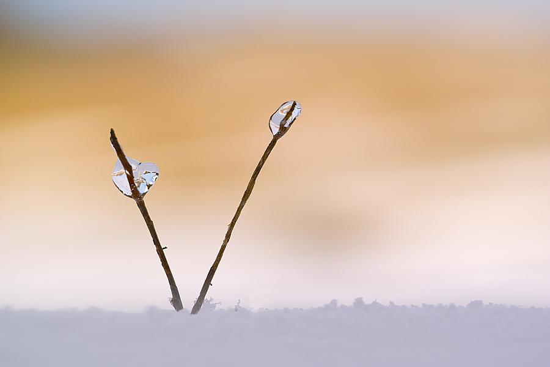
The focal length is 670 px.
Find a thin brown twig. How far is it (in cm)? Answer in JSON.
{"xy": [239, 209], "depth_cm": 8.5}
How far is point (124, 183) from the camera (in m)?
0.08
